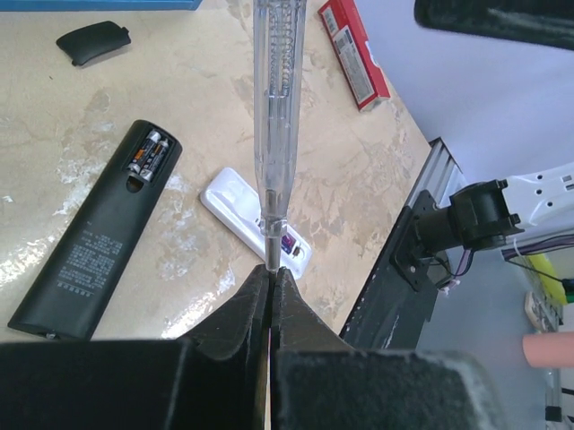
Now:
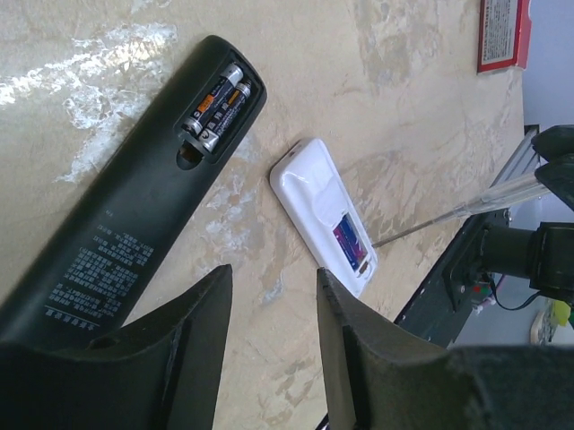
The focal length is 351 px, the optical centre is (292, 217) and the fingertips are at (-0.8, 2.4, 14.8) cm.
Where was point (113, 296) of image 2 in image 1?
[100, 274]
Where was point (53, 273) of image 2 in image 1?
[59, 261]
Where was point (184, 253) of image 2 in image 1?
[148, 254]
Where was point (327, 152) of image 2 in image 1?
[238, 174]
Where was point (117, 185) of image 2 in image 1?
[92, 207]
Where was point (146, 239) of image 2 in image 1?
[116, 237]
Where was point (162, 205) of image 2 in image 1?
[123, 215]
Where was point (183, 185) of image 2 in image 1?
[134, 202]
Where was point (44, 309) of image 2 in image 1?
[56, 282]
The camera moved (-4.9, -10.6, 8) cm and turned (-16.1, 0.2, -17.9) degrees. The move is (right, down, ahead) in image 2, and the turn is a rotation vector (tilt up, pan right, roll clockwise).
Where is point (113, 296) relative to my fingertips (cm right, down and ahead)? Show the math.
Match in image 1: (100, 274)
Lens distortion: small
Without the rotation = (100, 274) rotated by (16.1, -0.2, 17.9) degrees = (102, 113)
Parallax in y = 113 − 296 = -183 px
Pixels from centre = 113 − 217 = -104 px
Depth = (focal length × move down − pixels from centre × move ahead) / parallax = (351 × (-10.6) − (-104) × 8) / (-183) = (-3720.6 − (-832)) / (-183) = -2888.6 / (-183) = 15.8 cm
Right of the camera = (x − centre x) × depth / focal length = (113 − 292) × 15.8 / 351 = -8.1 cm
Down from the camera = (y − centre y) × depth / focal length = (296 − 217) × 15.8 / 351 = 3.6 cm
From the fingertips = (right, down, depth) − fingertips = (-8.1, 3.6, 15.8) − (-0.8, 2.4, 14.8) = (-7.3, 1.2, 1.0) cm
Would closing now pinch that exact spot? no
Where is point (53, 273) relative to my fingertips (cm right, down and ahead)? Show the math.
Match in image 1: (59, 261)
Lens distortion: small
Without the rotation = (59, 261) rotated by (16.1, -0.2, 17.9) degrees = (63, 86)
Parallax in y = 86 − 273 = -187 px
Pixels from centre = 86 − 217 = -131 px
Depth = (focal length × move down − pixels from centre × move ahead) / parallax = (351 × (-10.6) − (-131) × 8) / (-187) = (-3720.6 − (-1048)) / (-187) = -2672.6 / (-187) = 14.3 cm
Right of the camera ≈ -9.9 cm
Down from the camera ≈ 2.3 cm
From the fingertips = (right, down, depth) − fingertips = (-9.9, 2.3, 14.3) − (-0.8, 2.4, 14.8) = (-9.1, -0.1, -0.5) cm
Would closing now pinch that exact spot? no
